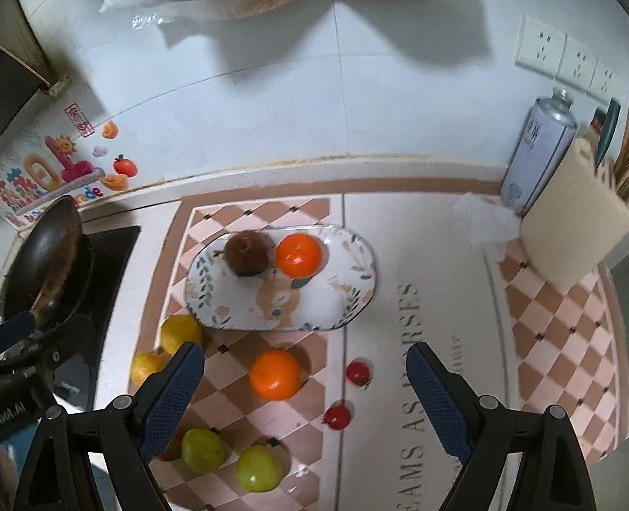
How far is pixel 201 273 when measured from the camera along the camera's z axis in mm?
398

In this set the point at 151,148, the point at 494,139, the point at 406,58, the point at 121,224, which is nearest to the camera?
the point at 406,58

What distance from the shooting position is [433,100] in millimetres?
339

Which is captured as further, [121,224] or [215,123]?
[121,224]

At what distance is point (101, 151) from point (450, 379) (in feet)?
2.043

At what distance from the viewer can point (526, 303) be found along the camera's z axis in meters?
0.320

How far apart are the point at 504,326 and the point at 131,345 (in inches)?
22.71

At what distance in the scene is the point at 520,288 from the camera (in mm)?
334

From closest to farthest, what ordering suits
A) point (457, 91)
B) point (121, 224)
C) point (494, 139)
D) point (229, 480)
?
point (229, 480)
point (457, 91)
point (494, 139)
point (121, 224)

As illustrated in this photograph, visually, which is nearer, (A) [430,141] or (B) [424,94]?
(B) [424,94]

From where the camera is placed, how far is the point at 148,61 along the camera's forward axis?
0.269 meters

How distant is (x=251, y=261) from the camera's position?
0.358m

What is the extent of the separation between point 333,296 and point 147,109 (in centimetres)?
42.0

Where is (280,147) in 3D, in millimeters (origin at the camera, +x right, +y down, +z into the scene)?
(-56, -182, 439)

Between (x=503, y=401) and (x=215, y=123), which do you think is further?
(x=215, y=123)

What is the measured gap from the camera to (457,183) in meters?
0.451

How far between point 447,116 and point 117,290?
2.144 feet

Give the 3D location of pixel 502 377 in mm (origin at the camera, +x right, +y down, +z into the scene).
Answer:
(252, 157, 277)

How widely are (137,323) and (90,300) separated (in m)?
0.158

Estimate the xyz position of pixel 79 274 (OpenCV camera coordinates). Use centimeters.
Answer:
(-42.4, 2.9, 36.2)

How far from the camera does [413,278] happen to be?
37.0 cm

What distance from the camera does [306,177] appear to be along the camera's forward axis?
18.85 inches

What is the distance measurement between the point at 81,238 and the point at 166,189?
0.205 m
